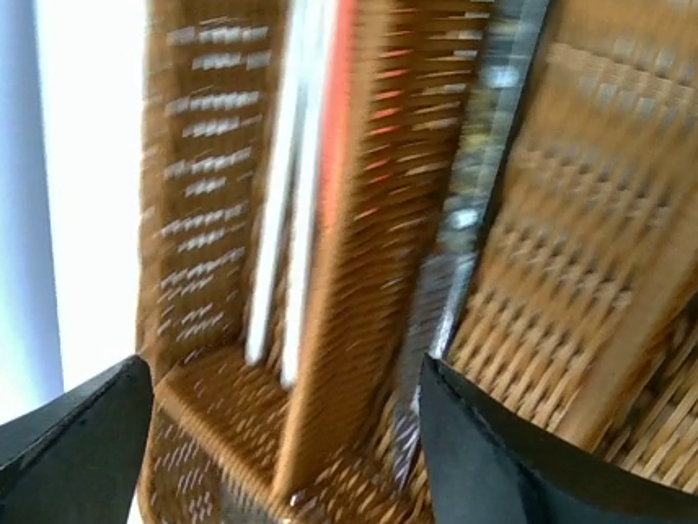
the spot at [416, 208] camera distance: 21.9 cm
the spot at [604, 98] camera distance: 18.7 cm
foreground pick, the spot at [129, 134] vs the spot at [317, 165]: the spot at [317, 165]
